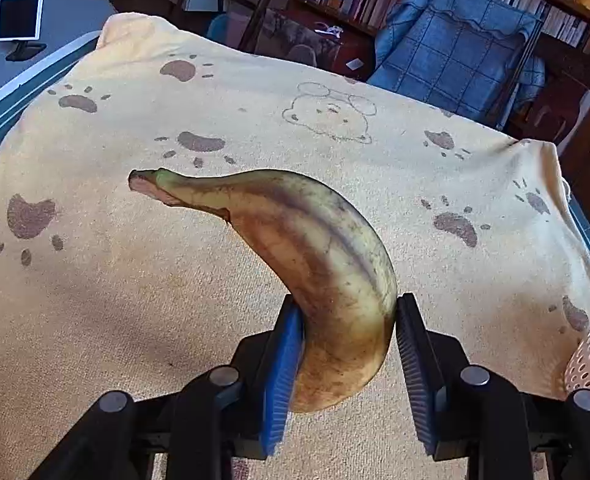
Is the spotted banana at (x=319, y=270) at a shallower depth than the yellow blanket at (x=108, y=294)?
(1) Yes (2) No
(1)
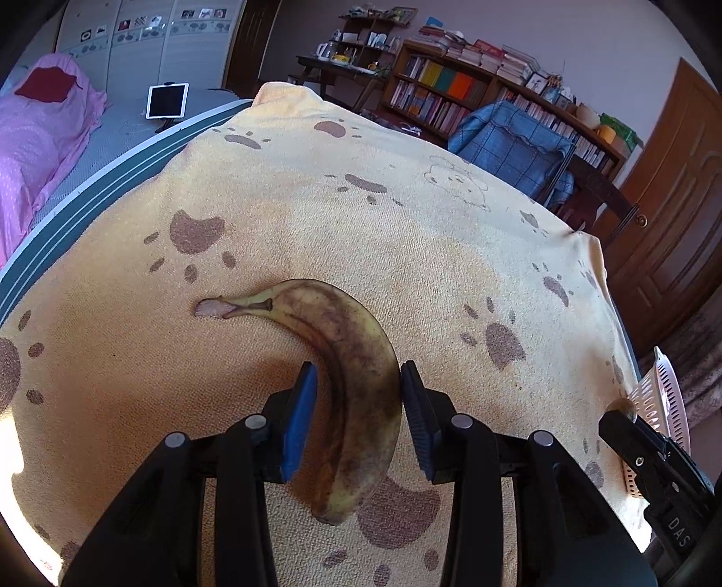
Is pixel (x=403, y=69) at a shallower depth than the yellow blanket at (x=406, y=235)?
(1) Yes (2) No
(2)
